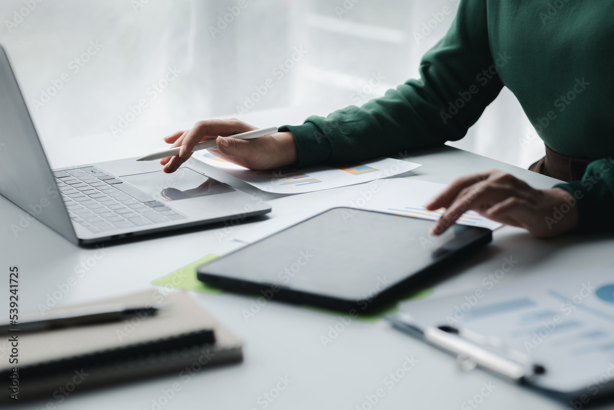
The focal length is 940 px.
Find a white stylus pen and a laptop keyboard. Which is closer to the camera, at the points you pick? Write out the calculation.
White stylus pen: pixel (210, 144), depth ≈ 106.2 cm
Laptop keyboard: pixel (108, 201), depth ≈ 96.3 cm
Compare the depths: 96.3 < 106.2
Answer: laptop keyboard
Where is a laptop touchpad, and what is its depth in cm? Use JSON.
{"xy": [176, 184], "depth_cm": 102.1}
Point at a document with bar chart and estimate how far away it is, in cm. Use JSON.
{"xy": [310, 174], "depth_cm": 108.4}
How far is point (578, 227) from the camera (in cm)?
90.2
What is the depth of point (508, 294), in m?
0.759
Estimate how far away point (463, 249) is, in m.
0.834
